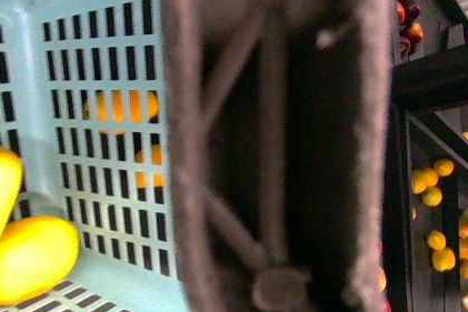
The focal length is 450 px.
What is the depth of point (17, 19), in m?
0.298
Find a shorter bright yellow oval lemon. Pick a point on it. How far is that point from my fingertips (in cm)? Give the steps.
Where the fingertips would meet: pixel (252, 285), depth ≈ 10.2 cm
Shorter bright yellow oval lemon: pixel (31, 258), depth ≈ 28.2 cm
Ahead = object depth − fingertip depth = 28.2 − 10.2 = 18.0 cm
Right of the fingertips ≈ -12.5 cm
Down from the fingertips ≈ 2.1 cm
Total distance = √(ahead² + right² + down²) = √(18.0² + (-12.5)² + 2.1²) = 22.0 cm
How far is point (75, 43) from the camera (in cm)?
28.6
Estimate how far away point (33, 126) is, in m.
0.316
